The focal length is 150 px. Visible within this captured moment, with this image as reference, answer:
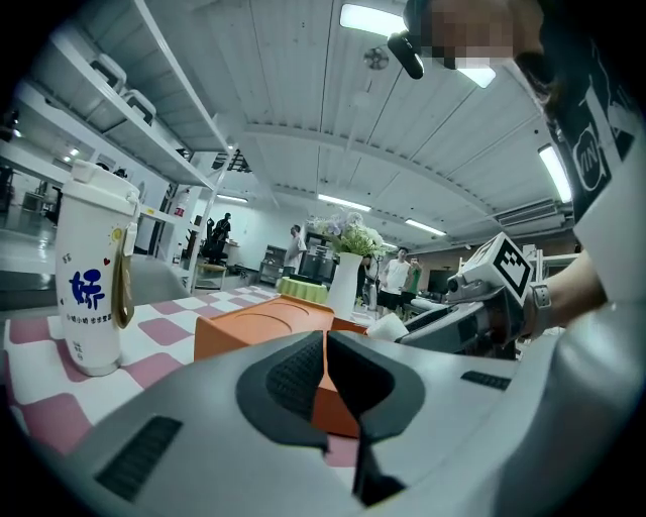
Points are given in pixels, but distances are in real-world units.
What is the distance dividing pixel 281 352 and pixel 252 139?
3.30m

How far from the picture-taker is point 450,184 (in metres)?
2.06

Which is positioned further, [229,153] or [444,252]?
[444,252]

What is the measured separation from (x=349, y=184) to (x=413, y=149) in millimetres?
1570

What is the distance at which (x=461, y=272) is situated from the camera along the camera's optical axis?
0.549 ft

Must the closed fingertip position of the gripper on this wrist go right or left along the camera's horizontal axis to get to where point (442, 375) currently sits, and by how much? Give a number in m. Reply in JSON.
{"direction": "right", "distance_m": 0.040}

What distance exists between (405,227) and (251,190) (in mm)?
4729

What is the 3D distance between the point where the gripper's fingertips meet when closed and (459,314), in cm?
12.4

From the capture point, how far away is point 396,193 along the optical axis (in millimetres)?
3024

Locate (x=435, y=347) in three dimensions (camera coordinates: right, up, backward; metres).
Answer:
(0.105, -0.085, -0.110)

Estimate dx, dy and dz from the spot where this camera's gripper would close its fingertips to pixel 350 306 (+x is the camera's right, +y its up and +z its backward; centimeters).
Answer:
(8.4, -10.9, -37.2)

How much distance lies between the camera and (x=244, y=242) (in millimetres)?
4330

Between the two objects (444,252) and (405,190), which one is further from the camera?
(444,252)

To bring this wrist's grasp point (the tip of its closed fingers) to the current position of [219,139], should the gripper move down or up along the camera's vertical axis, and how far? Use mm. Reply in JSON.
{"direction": "up", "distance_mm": 1144}

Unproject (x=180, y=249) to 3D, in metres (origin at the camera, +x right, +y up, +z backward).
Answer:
(-1.375, 0.068, -1.158)

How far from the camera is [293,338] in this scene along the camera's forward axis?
8.8cm

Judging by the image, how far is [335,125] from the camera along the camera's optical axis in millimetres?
1775

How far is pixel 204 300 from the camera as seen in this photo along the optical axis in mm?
357

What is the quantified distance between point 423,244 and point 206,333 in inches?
211.94

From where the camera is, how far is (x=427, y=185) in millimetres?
2420

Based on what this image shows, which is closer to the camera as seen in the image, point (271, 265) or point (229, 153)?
point (229, 153)

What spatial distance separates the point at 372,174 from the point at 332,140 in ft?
3.55

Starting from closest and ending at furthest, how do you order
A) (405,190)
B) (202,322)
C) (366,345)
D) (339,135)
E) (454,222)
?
(366,345), (202,322), (339,135), (405,190), (454,222)

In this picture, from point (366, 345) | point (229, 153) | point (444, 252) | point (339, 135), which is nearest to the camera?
point (366, 345)

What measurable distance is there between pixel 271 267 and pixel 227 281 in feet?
5.75

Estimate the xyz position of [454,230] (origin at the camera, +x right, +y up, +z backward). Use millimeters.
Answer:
(3832, 761, -3583)

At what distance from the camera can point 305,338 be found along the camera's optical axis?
0.298 feet
